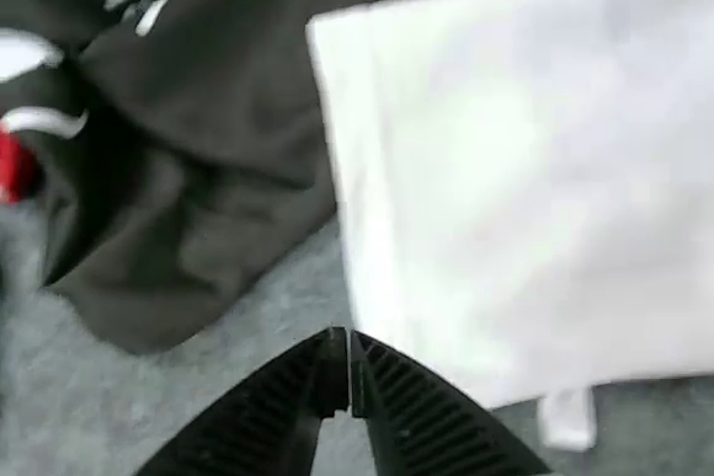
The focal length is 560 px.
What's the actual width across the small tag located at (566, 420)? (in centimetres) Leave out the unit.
2.0
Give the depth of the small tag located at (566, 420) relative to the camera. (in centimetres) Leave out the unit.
19.8
